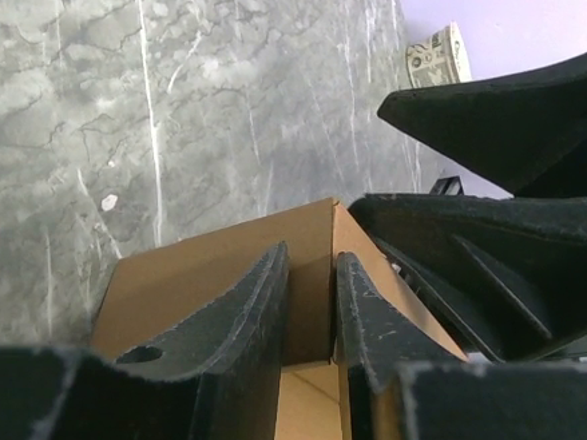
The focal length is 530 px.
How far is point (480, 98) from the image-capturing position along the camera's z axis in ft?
0.69

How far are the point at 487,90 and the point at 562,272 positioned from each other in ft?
0.28

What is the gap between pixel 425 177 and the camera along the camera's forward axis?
0.58m

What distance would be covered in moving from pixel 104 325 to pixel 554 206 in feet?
0.49

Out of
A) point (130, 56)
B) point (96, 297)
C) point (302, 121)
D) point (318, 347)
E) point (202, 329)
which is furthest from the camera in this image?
point (302, 121)

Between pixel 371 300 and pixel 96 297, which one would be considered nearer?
pixel 371 300

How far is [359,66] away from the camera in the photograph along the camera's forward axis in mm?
448

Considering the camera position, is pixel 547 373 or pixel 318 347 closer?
pixel 547 373

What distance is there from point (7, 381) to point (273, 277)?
0.09 m

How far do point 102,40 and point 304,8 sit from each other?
201 mm

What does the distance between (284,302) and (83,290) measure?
0.302ft

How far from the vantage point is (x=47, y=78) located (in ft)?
0.61

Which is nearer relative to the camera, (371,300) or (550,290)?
(371,300)

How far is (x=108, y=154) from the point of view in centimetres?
20.3

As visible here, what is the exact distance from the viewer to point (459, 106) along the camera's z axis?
0.22 metres

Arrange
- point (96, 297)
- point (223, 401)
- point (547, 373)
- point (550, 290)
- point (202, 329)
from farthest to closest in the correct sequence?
point (96, 297)
point (550, 290)
point (202, 329)
point (223, 401)
point (547, 373)

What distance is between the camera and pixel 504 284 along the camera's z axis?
169 mm

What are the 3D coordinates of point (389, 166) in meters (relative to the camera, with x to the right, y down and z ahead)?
(0.089, -0.049, 0.476)

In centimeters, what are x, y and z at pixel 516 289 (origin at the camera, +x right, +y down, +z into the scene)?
(7.4, 2.3, 16.9)

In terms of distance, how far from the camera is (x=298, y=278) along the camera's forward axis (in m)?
0.15

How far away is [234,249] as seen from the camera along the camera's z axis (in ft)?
0.55

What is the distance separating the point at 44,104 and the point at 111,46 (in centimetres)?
4.4

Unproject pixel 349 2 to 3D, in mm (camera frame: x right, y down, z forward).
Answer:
(50, -193, 454)
